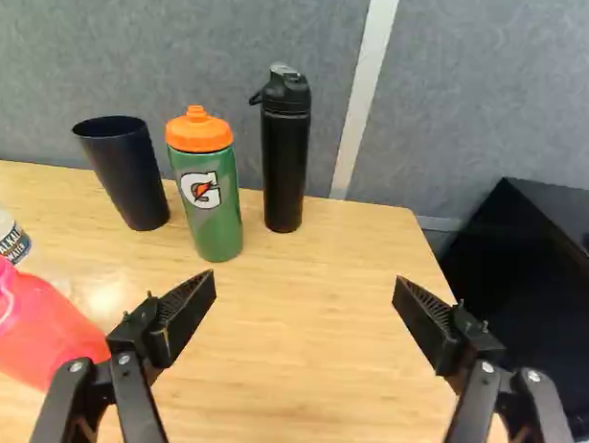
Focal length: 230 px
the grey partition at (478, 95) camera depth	15.8 inches
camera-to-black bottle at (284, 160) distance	13.4 inches
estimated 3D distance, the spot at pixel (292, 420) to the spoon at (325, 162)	Not in frame
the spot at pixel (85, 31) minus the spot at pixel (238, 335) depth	4.1 inches
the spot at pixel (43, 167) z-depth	21.5 inches
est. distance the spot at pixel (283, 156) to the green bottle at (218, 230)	5.5 inches
